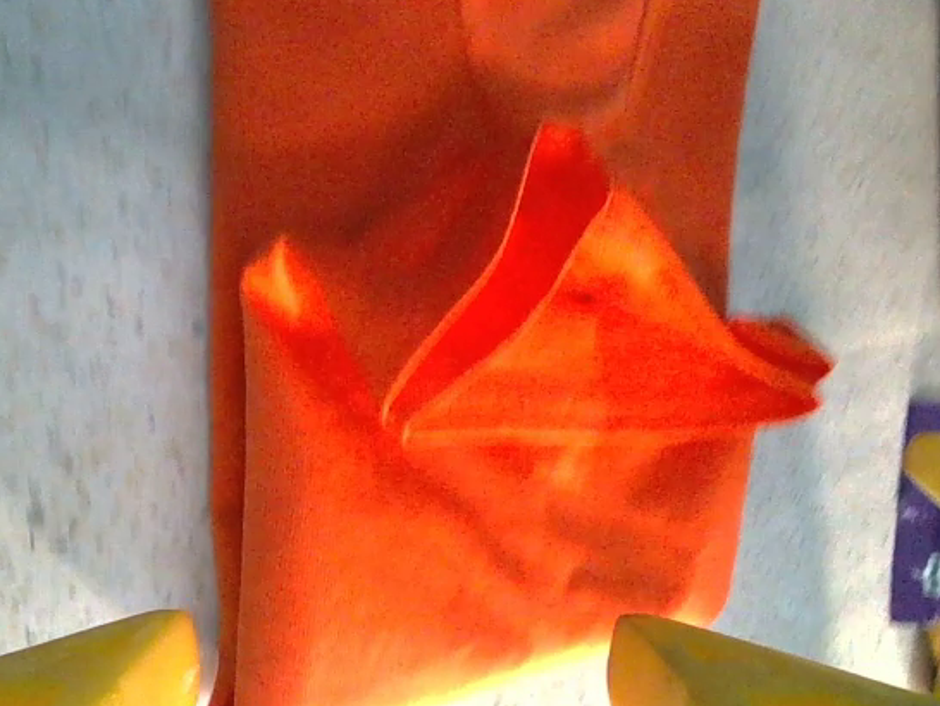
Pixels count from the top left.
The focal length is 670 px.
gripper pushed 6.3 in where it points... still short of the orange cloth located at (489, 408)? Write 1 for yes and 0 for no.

0

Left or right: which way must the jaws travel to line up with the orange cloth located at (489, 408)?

Right

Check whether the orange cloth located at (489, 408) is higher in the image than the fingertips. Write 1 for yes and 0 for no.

1

